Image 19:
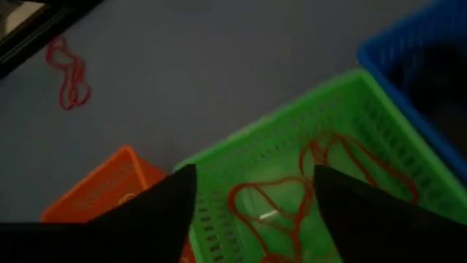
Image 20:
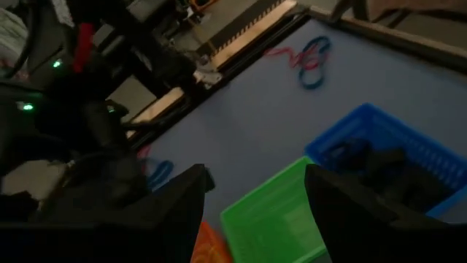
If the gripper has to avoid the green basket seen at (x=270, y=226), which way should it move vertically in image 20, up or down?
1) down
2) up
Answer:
2
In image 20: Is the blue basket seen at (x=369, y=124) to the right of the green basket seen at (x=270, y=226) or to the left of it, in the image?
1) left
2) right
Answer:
2
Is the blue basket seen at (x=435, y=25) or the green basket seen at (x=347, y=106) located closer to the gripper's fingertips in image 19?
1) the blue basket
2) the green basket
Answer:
2
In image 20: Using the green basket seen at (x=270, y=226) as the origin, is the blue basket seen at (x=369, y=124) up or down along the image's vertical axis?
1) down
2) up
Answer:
2
